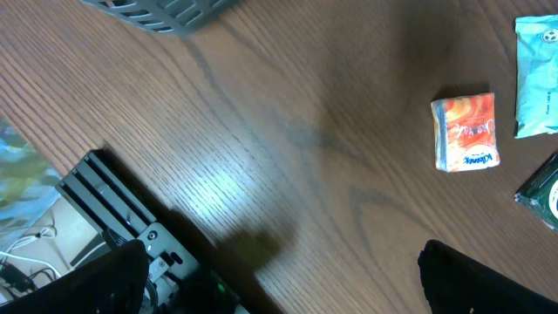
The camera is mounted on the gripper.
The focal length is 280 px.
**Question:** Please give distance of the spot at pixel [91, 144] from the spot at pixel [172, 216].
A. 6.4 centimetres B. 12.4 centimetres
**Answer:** B. 12.4 centimetres

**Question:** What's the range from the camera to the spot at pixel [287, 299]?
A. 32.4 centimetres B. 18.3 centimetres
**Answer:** A. 32.4 centimetres

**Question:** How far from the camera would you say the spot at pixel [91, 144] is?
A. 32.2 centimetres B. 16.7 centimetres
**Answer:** A. 32.2 centimetres

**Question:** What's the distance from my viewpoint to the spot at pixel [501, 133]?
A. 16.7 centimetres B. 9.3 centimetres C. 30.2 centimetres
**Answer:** C. 30.2 centimetres

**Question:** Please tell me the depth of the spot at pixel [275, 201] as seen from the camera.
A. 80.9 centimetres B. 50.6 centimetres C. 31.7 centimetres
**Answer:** C. 31.7 centimetres

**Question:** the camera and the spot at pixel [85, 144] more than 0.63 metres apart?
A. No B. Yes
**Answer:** A. No

